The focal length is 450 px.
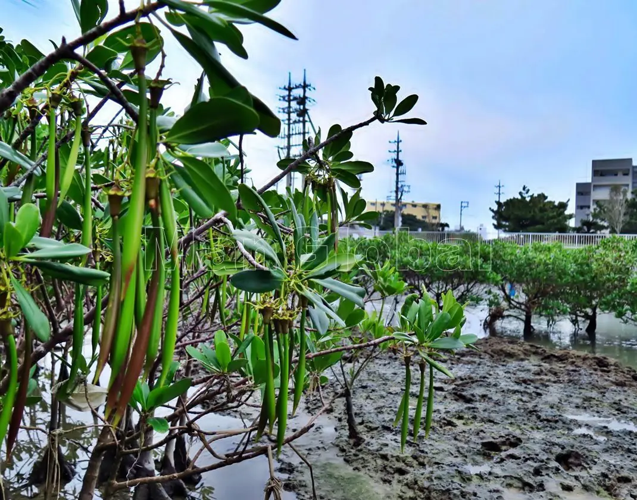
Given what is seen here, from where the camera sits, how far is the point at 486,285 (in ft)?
17.2

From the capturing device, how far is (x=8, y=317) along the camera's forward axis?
355 mm

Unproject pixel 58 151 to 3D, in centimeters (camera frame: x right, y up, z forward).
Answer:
(-29, 11, 49)

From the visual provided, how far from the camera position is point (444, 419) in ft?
7.18

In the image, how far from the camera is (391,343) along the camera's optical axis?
100 cm

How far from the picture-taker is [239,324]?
1308mm

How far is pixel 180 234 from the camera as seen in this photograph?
99 cm

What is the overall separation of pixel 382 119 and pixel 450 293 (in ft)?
1.37

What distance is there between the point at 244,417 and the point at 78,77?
2.07 m

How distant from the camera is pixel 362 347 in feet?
2.95

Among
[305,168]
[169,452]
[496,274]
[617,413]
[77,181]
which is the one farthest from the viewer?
[496,274]

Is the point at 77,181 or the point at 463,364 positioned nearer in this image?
the point at 77,181

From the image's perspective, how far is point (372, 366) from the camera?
10.7 feet

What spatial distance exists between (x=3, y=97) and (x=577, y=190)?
3611 cm

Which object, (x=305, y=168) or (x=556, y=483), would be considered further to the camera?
(x=556, y=483)

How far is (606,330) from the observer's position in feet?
18.4

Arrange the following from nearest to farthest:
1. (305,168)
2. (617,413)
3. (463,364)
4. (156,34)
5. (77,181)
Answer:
(156,34)
(77,181)
(305,168)
(617,413)
(463,364)

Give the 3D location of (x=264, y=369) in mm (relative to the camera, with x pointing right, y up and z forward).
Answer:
(-101, -221, 822)

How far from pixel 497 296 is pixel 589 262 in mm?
974

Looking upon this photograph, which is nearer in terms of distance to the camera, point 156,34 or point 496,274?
point 156,34

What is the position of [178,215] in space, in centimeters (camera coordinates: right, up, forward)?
(-32, 8, 104)

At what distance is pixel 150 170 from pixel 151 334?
0.33 ft

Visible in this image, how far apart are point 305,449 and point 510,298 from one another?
390cm
